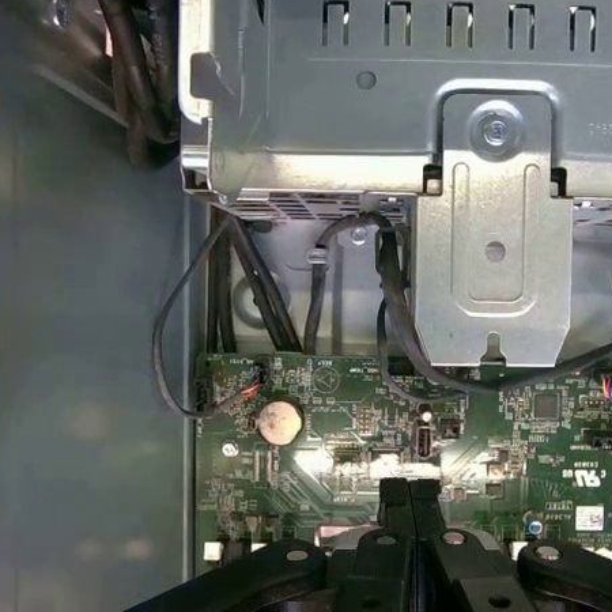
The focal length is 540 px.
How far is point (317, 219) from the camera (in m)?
0.251
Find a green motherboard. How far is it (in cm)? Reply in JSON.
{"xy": [550, 461], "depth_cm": 25.1}
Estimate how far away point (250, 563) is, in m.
0.101
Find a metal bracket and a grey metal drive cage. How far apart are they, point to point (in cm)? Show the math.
Metal bracket: pixel (495, 237), depth ≈ 16.6 cm
Grey metal drive cage: pixel (502, 101), depth ≈ 16.5 cm
Offset in the image plane ≈ 4.2 cm
Depth offset = 16.6 − 16.5 = 0.1 cm
Distance = √(offset in the image plane² + depth offset²) = √(4.2² + 0.1²) = 4.2 cm
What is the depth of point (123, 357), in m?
0.182
